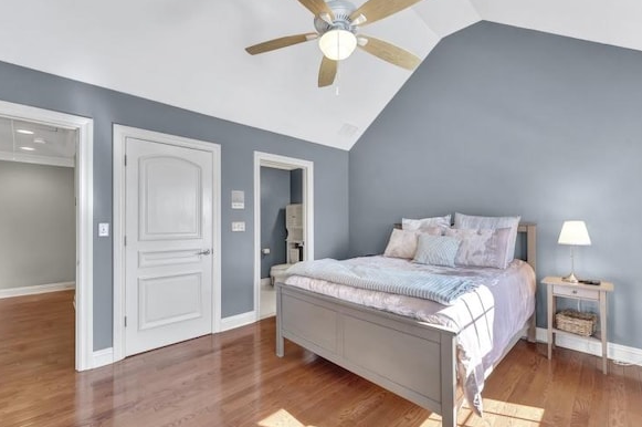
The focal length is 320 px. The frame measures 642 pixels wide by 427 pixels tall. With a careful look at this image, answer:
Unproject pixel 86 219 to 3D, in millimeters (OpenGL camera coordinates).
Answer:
(-2035, -55, -2788)

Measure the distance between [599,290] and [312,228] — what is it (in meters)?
3.26

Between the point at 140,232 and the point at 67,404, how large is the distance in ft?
4.78

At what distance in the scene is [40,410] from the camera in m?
2.12

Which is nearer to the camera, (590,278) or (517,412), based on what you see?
(517,412)

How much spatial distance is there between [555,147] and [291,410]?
11.5 ft

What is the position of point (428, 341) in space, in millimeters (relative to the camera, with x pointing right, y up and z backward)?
(621, -740, -1833)

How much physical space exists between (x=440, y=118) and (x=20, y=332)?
221 inches

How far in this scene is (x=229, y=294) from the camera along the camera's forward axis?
376 centimetres

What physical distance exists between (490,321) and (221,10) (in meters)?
3.20

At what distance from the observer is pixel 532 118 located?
136 inches

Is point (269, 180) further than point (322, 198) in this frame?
Yes

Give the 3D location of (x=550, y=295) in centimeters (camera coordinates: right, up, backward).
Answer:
(213, -76, -293)

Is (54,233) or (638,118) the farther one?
(54,233)

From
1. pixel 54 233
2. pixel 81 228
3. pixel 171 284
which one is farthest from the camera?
pixel 54 233

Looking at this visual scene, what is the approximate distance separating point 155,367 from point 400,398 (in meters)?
2.09

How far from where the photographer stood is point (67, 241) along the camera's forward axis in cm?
592

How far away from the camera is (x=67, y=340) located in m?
3.38

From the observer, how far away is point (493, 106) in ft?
12.3

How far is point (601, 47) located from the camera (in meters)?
3.02

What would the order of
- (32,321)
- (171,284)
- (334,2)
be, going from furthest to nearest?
(32,321)
(171,284)
(334,2)

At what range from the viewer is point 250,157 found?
399 centimetres

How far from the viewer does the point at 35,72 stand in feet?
8.39
